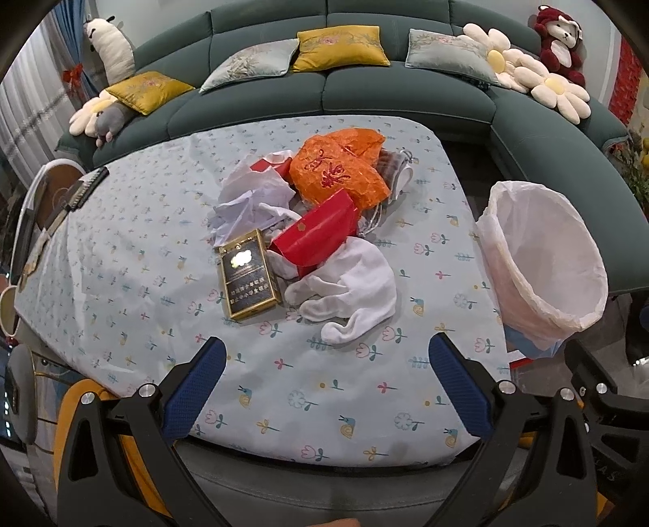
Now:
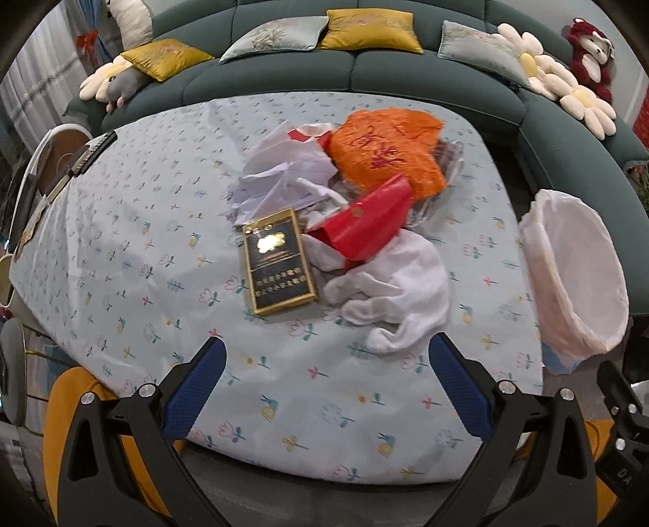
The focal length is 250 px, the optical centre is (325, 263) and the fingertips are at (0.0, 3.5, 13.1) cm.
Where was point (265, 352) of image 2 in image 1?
[240, 349]
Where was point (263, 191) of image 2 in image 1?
[234, 216]
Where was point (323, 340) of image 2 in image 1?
[286, 336]
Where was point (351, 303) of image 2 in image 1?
[306, 302]
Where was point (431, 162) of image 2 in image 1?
[374, 174]
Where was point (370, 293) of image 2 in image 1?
[322, 293]
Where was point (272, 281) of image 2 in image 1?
[243, 291]
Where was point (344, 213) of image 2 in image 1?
[291, 228]
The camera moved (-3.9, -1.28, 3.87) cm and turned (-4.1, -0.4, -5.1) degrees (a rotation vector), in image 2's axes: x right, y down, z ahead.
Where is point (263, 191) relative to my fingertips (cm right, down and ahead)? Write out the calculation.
In image 1: (234, 216)
Lens distortion: too large to triangulate
Depth by eye ≈ 25.0 cm
Right of the camera ≈ -6.5 cm
Down from the camera ≈ -7.6 cm
From the fingertips = (right, down, depth) − fingertips = (-6.5, -7.6, 25.0) − (0.0, 3.5, 13.1) = (-6.5, -11.1, 11.9) cm
Between the fingers? no
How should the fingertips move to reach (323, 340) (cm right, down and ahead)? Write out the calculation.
In image 1: (286, 336)
Lens distortion: small
With the camera's turn undone = (286, 336) rotated by (4.1, 0.4, 5.1) degrees = (283, 313)
Shift in x = 283 − 323 = -40 px
Pixels from centre = 283 − 325 = -42 px
Depth = (focal length × move right − pixels from centre × move ahead) / shift = (250 × (-3.9) − (-42) × 3.87) / (-40) = (-975 − (-162.54)) / (-40) = -812.46 / (-40) = 20.3 cm
Right of the camera ≈ -0.2 cm
Down from the camera ≈ 6.5 cm
From the fingertips = (right, down, depth) − fingertips = (-0.2, 6.5, 20.3) − (0.0, 3.5, 13.1) = (-0.2, 3.0, 7.2) cm
Between the fingers? no
